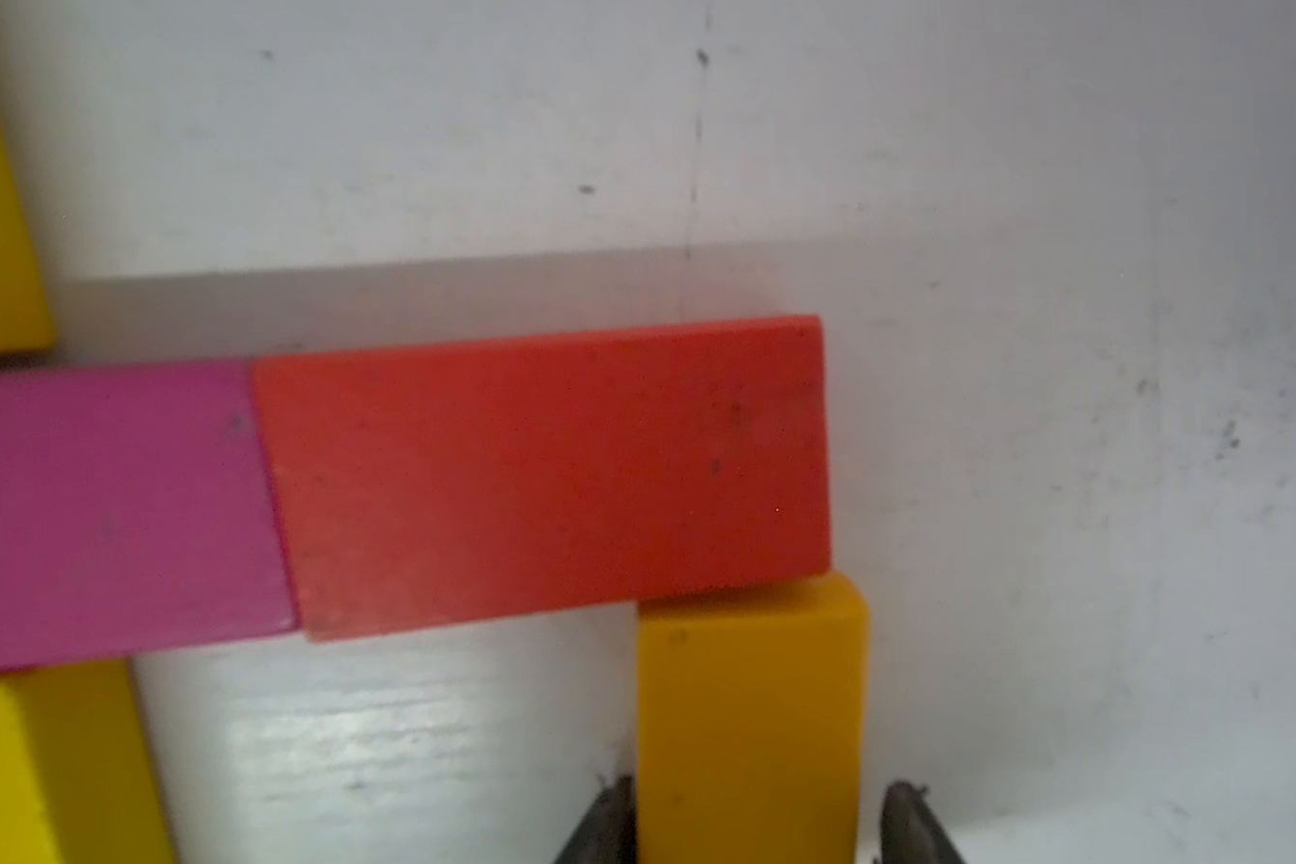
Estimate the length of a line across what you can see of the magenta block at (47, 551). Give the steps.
Physical size ≈ 2.6 cm
Edge pixels: (32, 372), (57, 662)
Size in the image = sqrt((57 - 32)^2 + (662 - 372)^2) = 291 px
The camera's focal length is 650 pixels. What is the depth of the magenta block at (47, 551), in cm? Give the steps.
Depth = focal length * physical size / size in the image = 650 * 2.6 / 291 = 5.8 cm
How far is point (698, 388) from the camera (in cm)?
6.7
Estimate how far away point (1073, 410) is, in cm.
9.2
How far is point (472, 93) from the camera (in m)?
0.071
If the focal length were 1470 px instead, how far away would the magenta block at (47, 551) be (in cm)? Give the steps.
Depth = focal length * physical size / size in the image = 1470 * 2.6 / 291 = 13.1 cm
